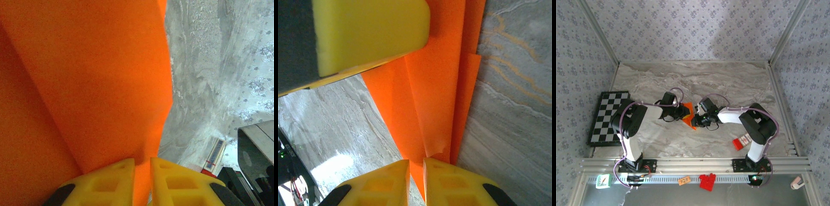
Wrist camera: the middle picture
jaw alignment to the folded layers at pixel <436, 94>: right 9 mm, up 42 mm
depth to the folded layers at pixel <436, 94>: 78 mm
